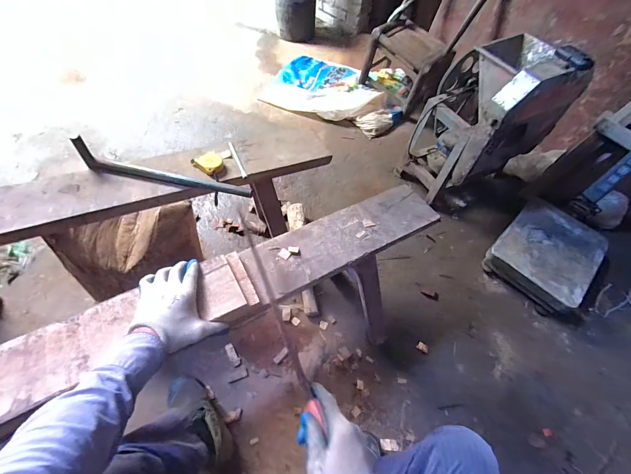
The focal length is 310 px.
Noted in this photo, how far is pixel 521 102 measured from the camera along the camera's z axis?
92.3cm

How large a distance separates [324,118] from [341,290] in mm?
1020

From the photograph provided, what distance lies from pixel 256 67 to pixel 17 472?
210.5 cm

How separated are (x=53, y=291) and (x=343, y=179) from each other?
1174 millimetres

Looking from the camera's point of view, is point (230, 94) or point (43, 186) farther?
point (230, 94)

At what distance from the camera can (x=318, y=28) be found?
7.518 ft

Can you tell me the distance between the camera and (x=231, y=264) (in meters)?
0.589

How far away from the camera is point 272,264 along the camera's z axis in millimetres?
625

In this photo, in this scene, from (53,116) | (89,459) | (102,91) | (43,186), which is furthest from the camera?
(102,91)

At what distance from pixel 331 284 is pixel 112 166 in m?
0.750

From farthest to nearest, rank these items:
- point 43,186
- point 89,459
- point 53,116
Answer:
point 53,116, point 43,186, point 89,459

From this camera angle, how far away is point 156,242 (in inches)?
31.16

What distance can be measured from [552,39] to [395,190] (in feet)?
4.069

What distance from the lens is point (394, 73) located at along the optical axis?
1.815 meters

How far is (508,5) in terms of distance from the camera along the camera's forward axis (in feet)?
4.499

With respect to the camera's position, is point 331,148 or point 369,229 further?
point 331,148

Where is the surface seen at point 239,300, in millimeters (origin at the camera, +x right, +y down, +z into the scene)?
(-132, 111, 536)

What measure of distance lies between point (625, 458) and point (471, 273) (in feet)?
2.071

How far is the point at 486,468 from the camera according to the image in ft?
1.481

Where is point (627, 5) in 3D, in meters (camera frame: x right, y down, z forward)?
(1.166, -0.867, 1.150)

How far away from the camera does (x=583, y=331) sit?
107.1cm

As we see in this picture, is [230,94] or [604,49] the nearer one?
[604,49]

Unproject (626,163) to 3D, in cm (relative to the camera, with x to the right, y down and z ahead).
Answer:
(111.3, -26.3, 109.9)
